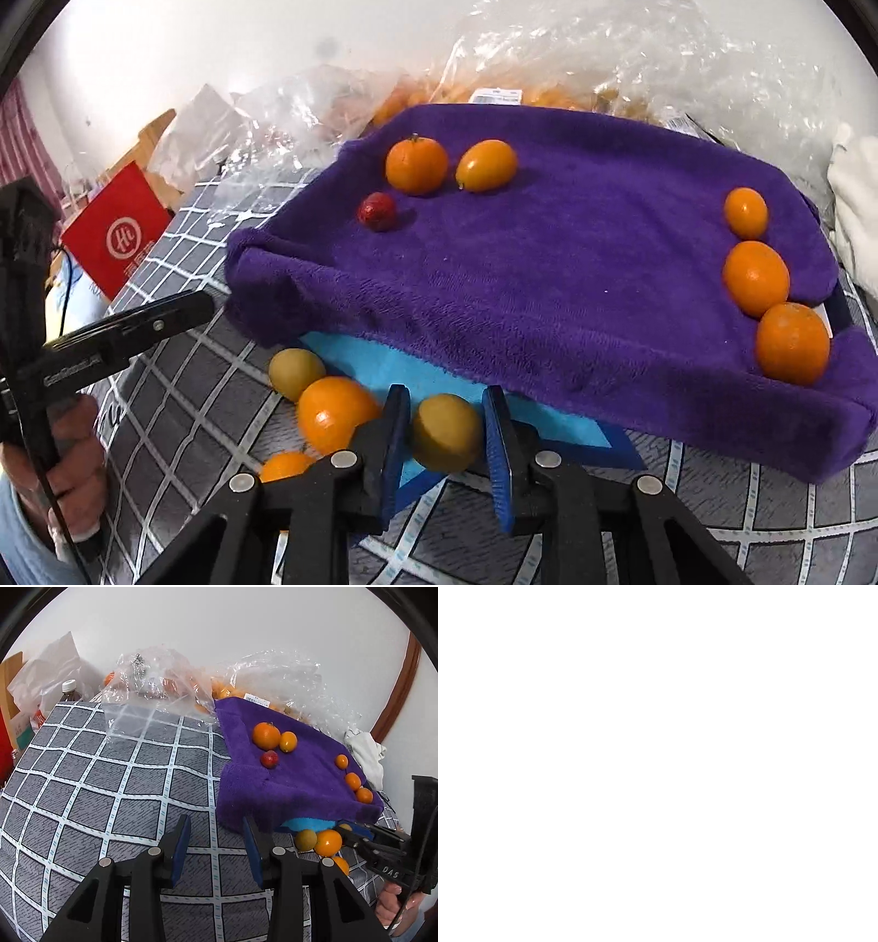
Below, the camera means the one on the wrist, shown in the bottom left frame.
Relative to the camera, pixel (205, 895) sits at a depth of 4 inches.
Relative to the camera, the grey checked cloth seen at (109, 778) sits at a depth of 5 inches.
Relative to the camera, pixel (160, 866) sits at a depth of 3 inches.
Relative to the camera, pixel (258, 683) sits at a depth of 14 inches.
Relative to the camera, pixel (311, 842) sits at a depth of 5 inches.
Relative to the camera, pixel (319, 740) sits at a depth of 13 inches.
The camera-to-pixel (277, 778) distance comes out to 8 inches.
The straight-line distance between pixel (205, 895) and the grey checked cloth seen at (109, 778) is 5 inches.
